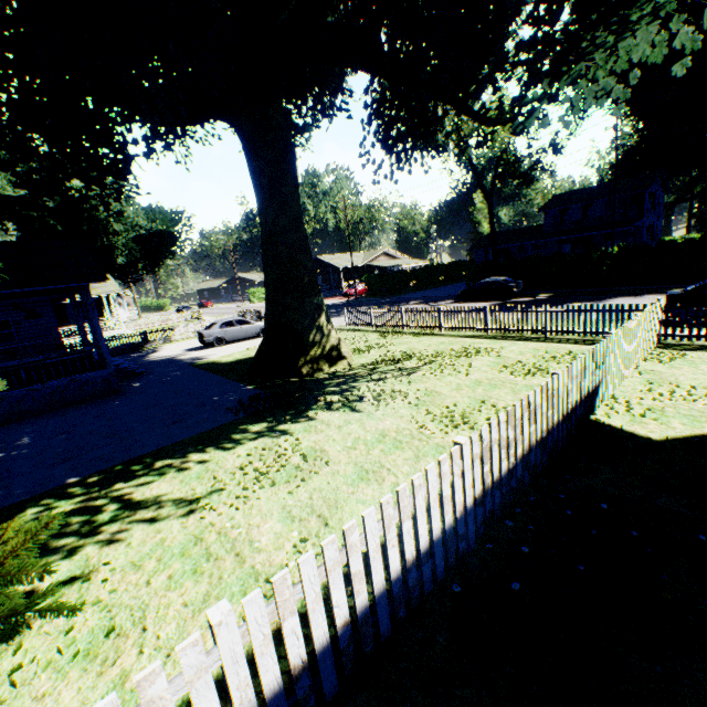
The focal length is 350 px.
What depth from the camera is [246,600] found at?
2393 millimetres

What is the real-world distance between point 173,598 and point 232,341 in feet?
69.0

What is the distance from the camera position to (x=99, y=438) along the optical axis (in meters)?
9.81

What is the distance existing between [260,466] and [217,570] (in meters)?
2.56

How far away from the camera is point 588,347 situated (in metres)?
12.2

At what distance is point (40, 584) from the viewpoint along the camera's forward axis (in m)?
4.79

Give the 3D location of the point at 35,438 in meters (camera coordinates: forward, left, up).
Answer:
(10.49, 9.43, -2.51)

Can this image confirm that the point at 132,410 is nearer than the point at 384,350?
Yes

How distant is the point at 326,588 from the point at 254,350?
1678cm

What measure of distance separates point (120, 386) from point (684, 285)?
32.0 m

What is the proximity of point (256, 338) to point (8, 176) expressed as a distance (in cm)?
3043

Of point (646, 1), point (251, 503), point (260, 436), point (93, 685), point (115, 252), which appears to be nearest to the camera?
point (93, 685)

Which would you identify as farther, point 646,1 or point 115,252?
point 115,252

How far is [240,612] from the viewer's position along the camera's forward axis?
3947 millimetres

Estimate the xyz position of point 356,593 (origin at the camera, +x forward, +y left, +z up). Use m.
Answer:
(3.10, -0.02, -2.11)

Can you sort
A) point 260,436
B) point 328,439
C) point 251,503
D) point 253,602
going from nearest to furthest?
1. point 253,602
2. point 251,503
3. point 328,439
4. point 260,436

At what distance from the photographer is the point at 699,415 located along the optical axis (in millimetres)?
6852

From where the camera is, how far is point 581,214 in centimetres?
4247

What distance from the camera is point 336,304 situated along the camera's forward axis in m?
42.8

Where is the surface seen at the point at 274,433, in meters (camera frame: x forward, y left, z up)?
(8.60, 1.92, -1.95)

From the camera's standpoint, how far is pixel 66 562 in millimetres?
5145

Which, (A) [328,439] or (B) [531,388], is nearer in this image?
(A) [328,439]

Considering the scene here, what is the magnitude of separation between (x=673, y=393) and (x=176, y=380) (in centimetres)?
1655
